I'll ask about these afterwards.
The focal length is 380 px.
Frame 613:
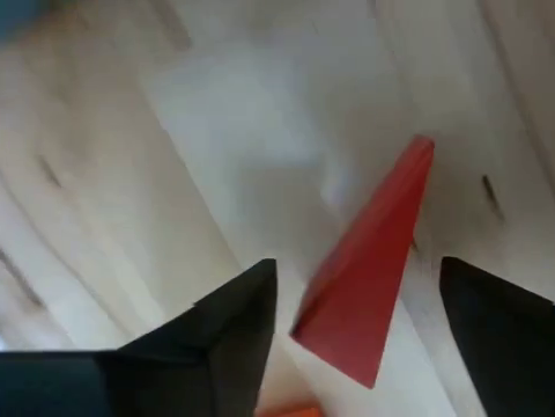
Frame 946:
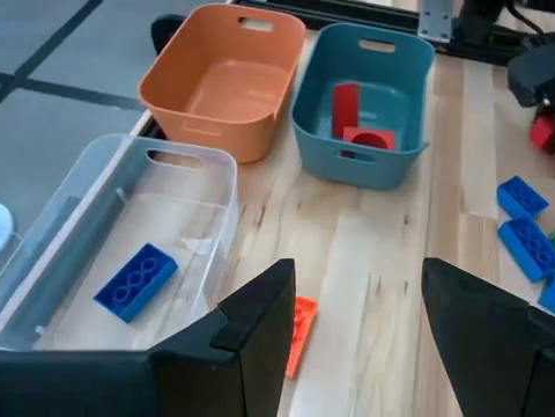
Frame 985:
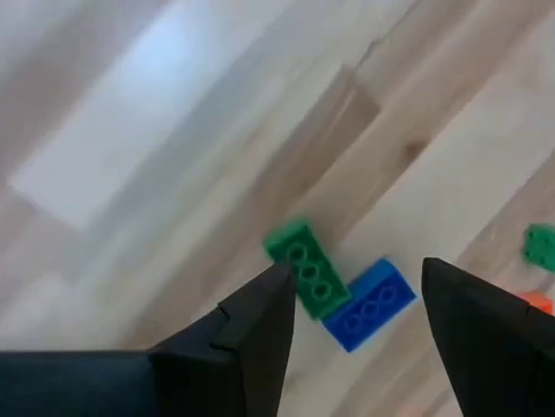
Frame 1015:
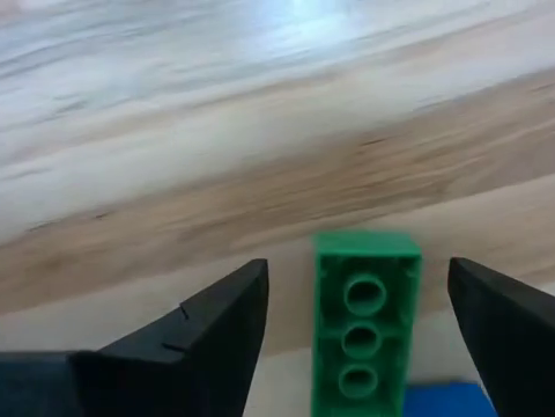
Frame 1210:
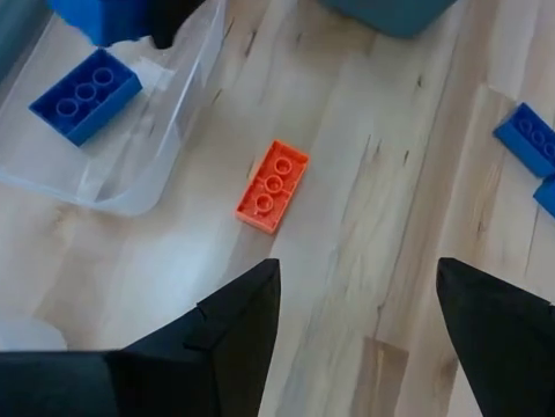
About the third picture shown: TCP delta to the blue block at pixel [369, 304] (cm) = right 2.2, then down 9.5, then forward 13.0
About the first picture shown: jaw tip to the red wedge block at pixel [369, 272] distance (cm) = 2.1
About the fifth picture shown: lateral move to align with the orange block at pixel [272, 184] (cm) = left 4.9
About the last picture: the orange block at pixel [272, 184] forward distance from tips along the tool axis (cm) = 17.6
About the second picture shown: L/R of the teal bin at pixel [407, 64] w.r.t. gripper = right
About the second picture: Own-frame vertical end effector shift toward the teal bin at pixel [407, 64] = up
